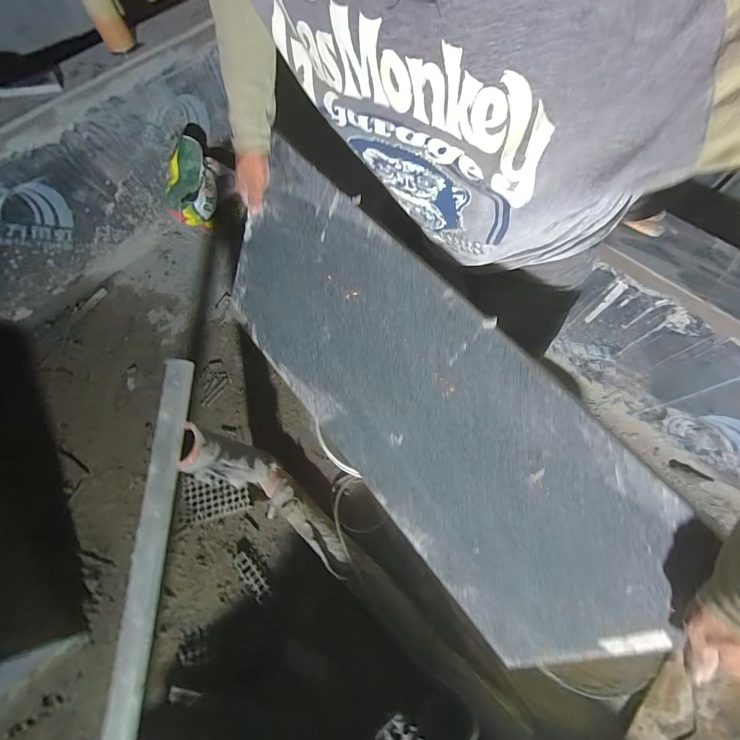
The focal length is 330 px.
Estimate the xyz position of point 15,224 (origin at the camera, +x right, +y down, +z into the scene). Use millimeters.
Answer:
(-1257, -516, 1181)

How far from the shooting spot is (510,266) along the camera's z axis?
500 mm

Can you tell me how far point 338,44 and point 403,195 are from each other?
0.14 m

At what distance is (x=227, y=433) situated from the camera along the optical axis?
125.0 cm

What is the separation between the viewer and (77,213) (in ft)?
4.24

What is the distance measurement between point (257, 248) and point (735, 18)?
2.223 ft

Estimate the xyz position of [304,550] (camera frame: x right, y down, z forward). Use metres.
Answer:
(-0.217, 0.596, 1.100)

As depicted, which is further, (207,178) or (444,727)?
(207,178)

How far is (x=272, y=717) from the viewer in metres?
0.87

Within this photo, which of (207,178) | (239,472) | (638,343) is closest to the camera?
(239,472)

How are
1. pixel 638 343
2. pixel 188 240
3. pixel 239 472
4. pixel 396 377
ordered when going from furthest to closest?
1. pixel 188 240
2. pixel 638 343
3. pixel 239 472
4. pixel 396 377

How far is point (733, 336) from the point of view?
723mm

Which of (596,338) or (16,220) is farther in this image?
(16,220)

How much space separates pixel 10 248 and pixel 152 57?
2.801 ft

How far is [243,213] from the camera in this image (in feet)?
4.86

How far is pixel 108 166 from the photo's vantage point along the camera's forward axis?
49.75 inches

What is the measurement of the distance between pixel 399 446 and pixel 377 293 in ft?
0.85

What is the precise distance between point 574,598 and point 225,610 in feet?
3.42

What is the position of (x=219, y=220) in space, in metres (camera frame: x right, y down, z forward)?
(-0.693, -0.689, 1.533)

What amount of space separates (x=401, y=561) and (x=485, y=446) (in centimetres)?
76.2

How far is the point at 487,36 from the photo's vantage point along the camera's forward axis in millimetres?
136

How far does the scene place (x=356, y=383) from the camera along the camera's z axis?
59.6 cm
